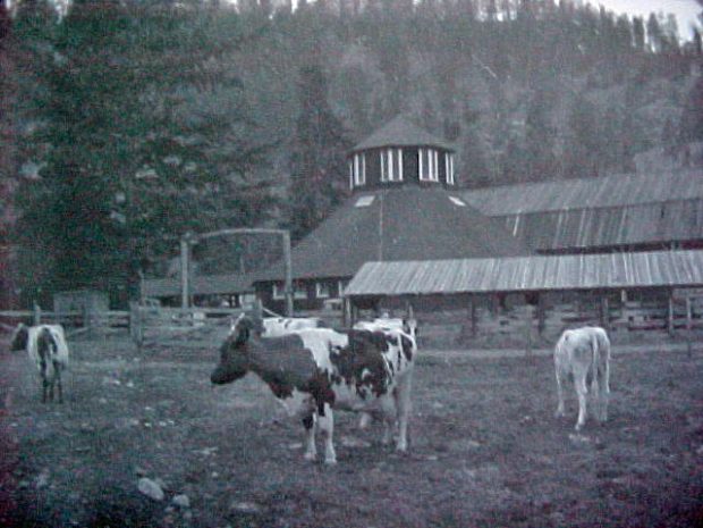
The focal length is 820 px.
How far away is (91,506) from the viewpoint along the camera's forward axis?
6.69 m

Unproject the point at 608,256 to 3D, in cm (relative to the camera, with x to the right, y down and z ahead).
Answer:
(797, -25, 2550)

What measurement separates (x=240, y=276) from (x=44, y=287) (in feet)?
39.2

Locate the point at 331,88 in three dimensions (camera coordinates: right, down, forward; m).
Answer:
(-1.46, -12.96, 60.56)

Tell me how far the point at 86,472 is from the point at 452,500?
3342 millimetres

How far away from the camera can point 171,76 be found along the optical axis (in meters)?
13.0

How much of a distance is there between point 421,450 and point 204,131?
25.6 feet

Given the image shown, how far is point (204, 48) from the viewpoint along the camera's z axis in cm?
1440

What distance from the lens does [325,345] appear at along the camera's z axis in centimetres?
986

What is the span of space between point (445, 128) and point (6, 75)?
73018mm

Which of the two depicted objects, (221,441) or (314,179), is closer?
(221,441)

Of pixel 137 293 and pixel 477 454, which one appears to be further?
pixel 137 293

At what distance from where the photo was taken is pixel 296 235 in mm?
39188

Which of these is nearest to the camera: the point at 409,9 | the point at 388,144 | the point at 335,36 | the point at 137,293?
the point at 137,293

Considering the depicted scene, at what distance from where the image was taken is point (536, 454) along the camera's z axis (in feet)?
29.9

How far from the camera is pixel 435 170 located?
41438mm

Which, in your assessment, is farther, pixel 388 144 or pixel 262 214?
pixel 388 144

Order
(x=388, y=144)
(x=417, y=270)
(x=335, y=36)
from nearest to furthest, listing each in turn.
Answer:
(x=417, y=270), (x=388, y=144), (x=335, y=36)

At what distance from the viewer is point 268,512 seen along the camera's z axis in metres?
7.03

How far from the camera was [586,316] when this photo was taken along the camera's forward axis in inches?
952

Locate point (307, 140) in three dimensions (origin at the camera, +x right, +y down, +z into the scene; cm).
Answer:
(-230, -651, 4325)

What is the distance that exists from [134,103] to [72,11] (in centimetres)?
266

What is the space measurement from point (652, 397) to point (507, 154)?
64.5 meters
